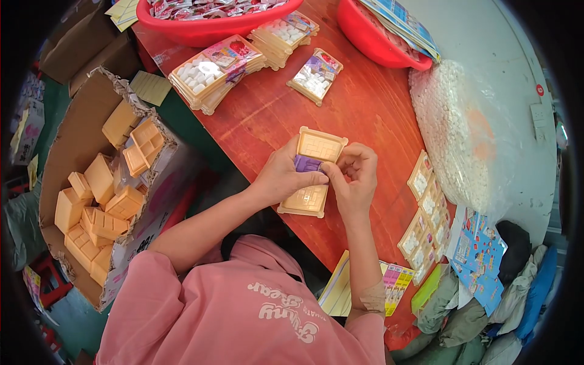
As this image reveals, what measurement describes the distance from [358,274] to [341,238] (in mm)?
91

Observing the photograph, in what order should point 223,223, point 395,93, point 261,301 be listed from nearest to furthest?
point 261,301 → point 223,223 → point 395,93

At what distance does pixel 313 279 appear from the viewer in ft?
1.361

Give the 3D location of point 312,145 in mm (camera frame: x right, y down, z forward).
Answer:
(37, -67, 263)

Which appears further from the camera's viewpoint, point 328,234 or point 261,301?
point 328,234

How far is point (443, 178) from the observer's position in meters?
0.428

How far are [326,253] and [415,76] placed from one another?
0.573m

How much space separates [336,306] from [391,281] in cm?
18.8

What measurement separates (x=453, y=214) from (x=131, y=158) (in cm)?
114.1

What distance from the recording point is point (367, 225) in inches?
11.06

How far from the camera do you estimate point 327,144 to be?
267 mm

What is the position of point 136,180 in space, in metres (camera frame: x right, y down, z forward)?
(-0.462, -0.033, 0.430)

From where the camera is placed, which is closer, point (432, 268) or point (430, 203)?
point (430, 203)

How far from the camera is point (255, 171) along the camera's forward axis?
0.311 meters

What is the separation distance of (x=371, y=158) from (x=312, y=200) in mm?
117

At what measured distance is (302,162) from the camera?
271 millimetres

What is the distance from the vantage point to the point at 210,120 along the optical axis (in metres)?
0.282

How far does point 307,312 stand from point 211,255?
0.201 meters

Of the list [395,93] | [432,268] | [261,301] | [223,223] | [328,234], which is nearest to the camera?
[261,301]

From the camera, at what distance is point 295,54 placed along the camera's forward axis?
318 millimetres

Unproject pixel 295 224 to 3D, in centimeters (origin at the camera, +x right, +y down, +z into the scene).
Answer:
(1.5, 6.0, 33.6)

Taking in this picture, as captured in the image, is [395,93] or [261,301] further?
[395,93]

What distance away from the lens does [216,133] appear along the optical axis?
0.285 meters
